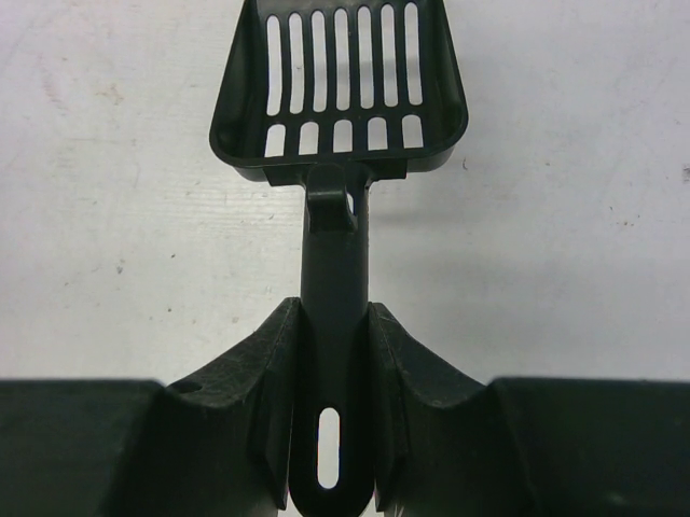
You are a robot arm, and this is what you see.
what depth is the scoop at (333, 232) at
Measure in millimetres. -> The depth is 138 mm.
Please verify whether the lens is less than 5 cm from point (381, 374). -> Nope.
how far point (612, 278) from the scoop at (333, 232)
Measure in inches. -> 9 in or so.
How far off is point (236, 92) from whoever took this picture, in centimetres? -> Looks like 18 cm.
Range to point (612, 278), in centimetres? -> Looks like 28 cm.
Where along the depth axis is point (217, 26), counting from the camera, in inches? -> About 12 in from the camera.
